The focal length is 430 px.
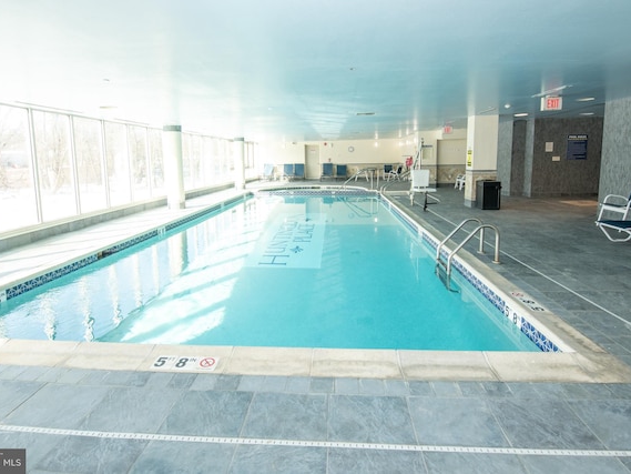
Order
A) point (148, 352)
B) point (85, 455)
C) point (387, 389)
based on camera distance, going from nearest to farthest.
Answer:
point (85, 455), point (387, 389), point (148, 352)

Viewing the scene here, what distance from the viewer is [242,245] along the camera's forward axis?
7612 millimetres

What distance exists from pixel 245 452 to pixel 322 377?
722 millimetres

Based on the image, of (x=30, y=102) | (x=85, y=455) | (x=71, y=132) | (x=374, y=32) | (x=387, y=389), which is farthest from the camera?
(x=71, y=132)

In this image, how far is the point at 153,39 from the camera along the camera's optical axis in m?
3.42

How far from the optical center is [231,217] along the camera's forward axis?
11.0 metres

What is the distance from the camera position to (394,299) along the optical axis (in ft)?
16.0

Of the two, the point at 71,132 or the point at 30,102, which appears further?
the point at 71,132

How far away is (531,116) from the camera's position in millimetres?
10915

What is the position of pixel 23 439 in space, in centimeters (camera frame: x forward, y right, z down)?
(197, -134, 93)

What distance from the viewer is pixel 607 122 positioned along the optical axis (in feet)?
26.6

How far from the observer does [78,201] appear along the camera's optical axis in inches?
326

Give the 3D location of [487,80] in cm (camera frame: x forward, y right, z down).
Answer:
(553, 216, -197)

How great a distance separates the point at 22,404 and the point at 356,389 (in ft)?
5.80

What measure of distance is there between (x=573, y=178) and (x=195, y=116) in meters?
10.0

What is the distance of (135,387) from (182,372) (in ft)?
0.90

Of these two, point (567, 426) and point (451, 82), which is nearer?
point (567, 426)

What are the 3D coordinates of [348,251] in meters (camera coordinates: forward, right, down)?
(7.10, 0.54, 0.24)

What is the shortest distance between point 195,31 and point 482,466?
10.8 feet

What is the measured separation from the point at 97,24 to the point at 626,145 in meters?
8.30

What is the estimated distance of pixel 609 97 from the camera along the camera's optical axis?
734 cm

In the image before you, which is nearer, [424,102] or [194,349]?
[194,349]

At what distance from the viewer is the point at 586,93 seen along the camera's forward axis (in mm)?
6799
